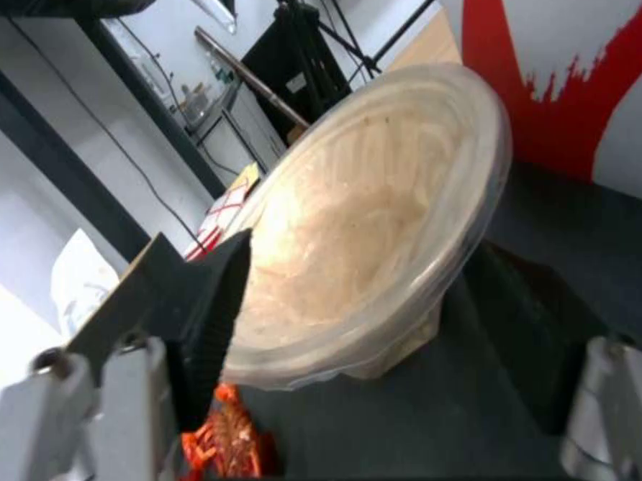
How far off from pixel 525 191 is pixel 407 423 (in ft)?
0.359

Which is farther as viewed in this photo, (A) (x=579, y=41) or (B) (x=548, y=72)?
(B) (x=548, y=72)

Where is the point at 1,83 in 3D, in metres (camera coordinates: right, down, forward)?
(-0.508, -0.188, 0.554)

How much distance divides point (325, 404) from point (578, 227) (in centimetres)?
14.1

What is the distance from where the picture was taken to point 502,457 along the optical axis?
0.409 ft

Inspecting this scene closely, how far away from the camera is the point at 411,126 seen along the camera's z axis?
192mm

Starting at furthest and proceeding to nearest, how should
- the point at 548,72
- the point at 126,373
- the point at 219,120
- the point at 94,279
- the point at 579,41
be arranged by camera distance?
1. the point at 219,120
2. the point at 94,279
3. the point at 548,72
4. the point at 579,41
5. the point at 126,373

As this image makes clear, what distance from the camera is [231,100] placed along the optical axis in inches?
68.18

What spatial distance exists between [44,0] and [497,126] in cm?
87.5

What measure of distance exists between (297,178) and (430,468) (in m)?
0.169

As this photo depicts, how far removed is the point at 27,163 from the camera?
2.100ft

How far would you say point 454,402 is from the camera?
0.148 meters

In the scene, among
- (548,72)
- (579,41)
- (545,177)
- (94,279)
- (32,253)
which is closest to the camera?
(579,41)

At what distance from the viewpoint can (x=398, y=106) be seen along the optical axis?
20.0 centimetres

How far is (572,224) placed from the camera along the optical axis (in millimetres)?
151

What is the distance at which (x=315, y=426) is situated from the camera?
0.635 ft

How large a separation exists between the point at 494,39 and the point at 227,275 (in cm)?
13.8

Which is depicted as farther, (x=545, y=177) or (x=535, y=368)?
(x=545, y=177)

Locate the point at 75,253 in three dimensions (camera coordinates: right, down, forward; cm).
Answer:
(-31.9, 1.2, 45.2)

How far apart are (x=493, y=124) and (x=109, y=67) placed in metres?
1.095

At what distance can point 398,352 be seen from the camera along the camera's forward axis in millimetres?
179

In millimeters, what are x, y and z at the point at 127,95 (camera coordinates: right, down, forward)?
(-541, -304, 969)

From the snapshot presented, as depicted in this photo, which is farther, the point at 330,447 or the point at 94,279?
the point at 94,279
